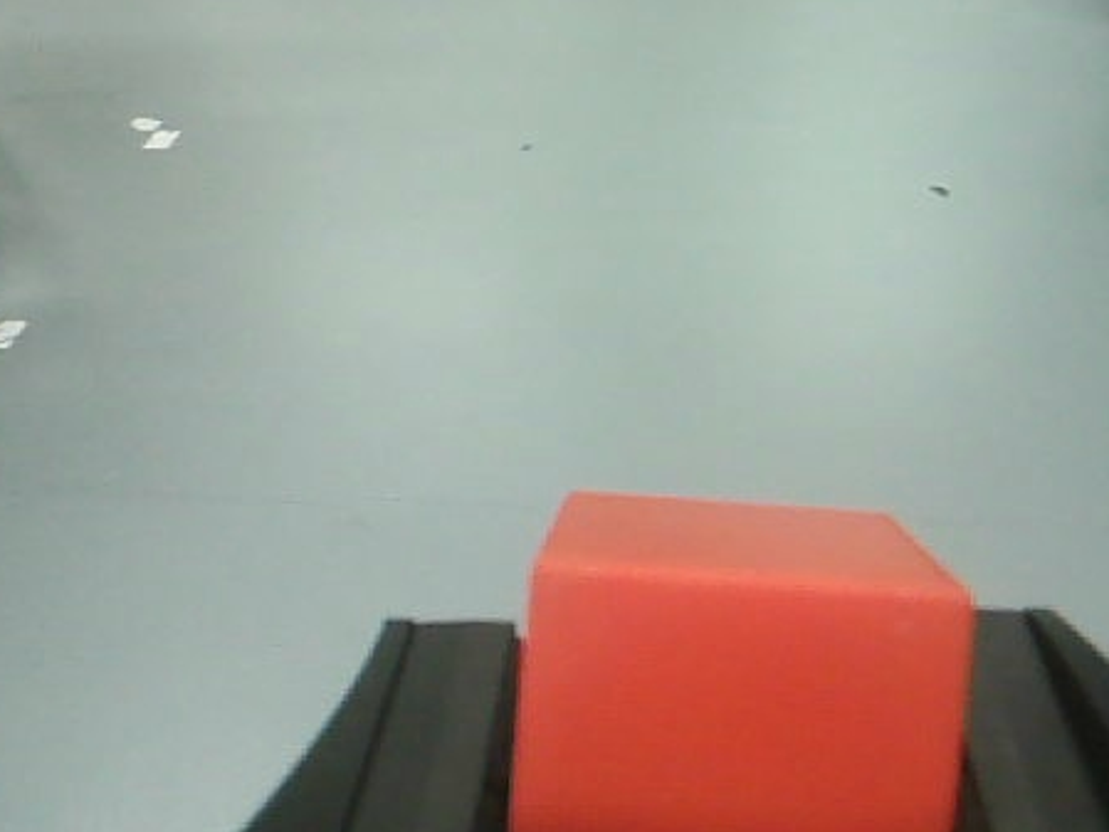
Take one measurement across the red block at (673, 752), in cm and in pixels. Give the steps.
Actual span ≈ 3.6 cm
Edge pixels: (516, 741), (957, 773)
Span in pixels = √((957 - 516)² + (773 - 741)²) = 442 px
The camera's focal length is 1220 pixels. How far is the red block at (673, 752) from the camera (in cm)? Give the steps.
Distance = focal length × actual span / span in pixels = 1220 × 3.6 / 442 = 9.9 cm
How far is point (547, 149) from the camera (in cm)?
210.5
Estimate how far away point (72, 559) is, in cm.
144.0
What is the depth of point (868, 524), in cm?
11.7
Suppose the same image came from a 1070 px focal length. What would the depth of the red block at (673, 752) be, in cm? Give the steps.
Distance = focal length × actual span / span in pixels = 1070 × 3.6 / 442 = 8.7 cm
